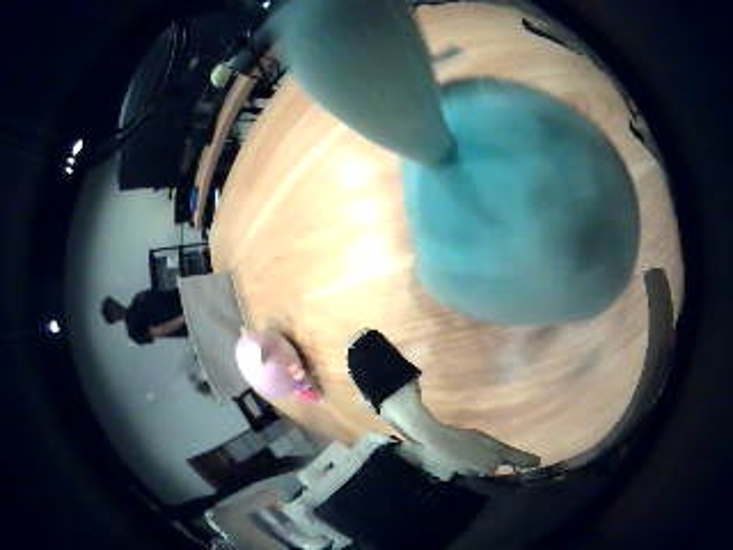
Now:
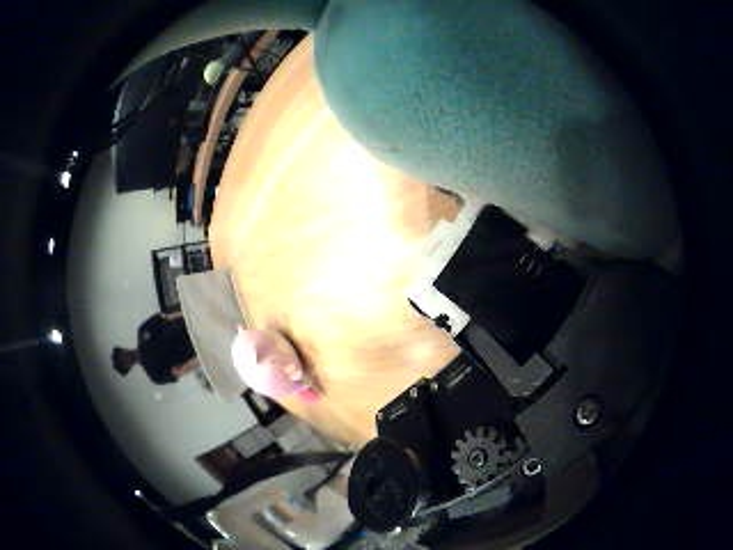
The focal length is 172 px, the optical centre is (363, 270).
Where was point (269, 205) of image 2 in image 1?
[276, 213]
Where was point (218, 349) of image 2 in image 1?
[218, 349]
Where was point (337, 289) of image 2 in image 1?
[341, 294]
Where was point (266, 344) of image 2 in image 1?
[270, 344]
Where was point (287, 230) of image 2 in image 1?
[294, 238]
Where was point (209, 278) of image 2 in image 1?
[211, 280]
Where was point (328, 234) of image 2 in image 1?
[334, 244]
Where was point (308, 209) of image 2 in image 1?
[315, 220]
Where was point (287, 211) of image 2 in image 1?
[295, 221]
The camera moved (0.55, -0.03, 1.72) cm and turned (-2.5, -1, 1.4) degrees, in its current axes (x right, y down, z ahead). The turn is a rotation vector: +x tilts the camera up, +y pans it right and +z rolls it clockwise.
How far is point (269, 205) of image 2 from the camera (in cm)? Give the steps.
Same point in image 1: (276, 213)
Lens distortion: too large to triangulate
Depth ≈ 21.9 cm
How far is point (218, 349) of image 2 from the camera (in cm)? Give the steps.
Same point in image 1: (218, 349)
Lens distortion: too large to triangulate
Depth ≈ 32.1 cm
